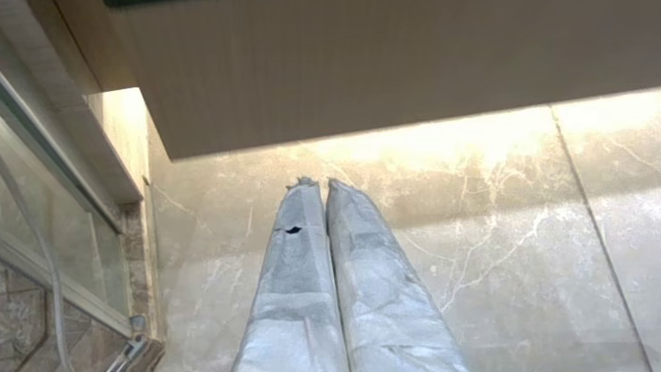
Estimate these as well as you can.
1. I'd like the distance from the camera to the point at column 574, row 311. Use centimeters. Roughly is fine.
Approx. 66cm.
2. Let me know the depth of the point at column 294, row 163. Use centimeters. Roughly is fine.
Approx. 72cm.
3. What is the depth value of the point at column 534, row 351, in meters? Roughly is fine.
Approx. 0.64m.
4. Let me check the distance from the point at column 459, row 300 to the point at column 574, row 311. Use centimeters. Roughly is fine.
Approx. 13cm.
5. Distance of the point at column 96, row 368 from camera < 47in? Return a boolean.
True
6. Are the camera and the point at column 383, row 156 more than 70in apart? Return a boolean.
False
